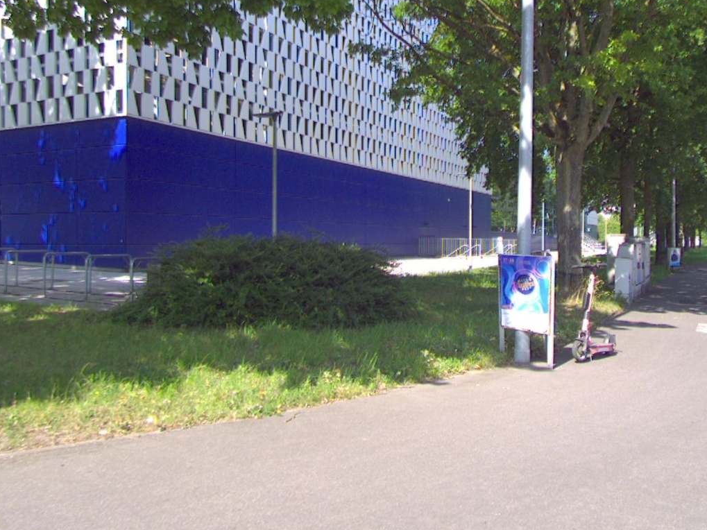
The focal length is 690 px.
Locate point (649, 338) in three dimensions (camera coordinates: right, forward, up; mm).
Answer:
(4519, 10651, -1073)

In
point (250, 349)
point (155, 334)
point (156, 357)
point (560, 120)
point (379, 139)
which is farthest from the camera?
point (379, 139)

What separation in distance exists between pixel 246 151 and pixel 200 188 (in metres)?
3.22

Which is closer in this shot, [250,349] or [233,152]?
[250,349]

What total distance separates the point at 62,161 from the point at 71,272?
4.69m

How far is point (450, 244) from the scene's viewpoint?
1923 inches

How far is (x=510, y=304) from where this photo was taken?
27.4 feet

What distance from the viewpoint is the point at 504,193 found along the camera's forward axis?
954 inches

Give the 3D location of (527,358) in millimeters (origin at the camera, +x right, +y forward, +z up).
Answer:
(2063, 8239, -1071)

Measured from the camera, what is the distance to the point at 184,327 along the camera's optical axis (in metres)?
9.86

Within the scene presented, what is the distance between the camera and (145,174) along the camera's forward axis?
22.3m

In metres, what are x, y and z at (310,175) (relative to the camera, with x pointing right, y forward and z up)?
(-2.00, 31.64, 3.97)

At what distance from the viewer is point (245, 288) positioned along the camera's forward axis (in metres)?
10.3

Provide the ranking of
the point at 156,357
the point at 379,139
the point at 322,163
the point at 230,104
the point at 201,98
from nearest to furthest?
1. the point at 156,357
2. the point at 201,98
3. the point at 230,104
4. the point at 322,163
5. the point at 379,139

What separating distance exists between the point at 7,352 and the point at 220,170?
18530 mm

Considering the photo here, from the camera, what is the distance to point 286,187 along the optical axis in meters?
29.9

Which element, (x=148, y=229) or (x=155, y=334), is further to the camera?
(x=148, y=229)

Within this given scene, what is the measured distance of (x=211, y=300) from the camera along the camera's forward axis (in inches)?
413

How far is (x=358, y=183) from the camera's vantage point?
36.0m

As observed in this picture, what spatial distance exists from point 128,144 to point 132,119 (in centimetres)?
81

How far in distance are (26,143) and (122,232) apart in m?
5.51

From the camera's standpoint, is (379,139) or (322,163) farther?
(379,139)

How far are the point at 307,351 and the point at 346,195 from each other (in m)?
27.2
